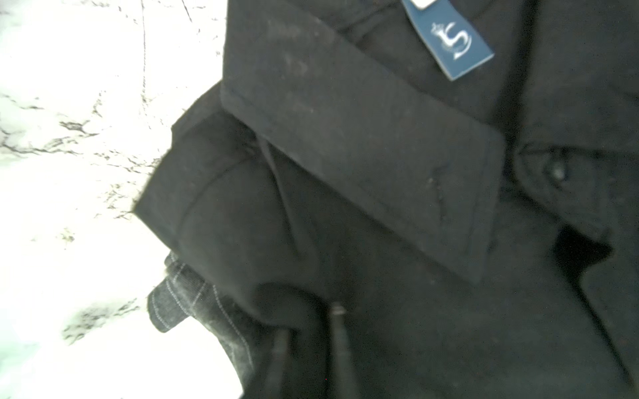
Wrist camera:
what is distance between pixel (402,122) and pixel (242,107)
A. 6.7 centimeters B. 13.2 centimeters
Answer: A. 6.7 centimeters
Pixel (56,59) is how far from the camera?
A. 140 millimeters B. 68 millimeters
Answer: A. 140 millimeters
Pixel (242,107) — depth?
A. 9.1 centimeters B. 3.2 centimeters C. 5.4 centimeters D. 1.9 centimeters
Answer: A. 9.1 centimeters
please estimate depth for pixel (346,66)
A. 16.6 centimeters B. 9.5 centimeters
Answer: B. 9.5 centimeters
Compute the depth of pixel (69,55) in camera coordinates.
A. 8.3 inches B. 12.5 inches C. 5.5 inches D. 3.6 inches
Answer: C. 5.5 inches
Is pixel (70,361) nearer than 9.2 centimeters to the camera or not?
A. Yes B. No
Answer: B. No
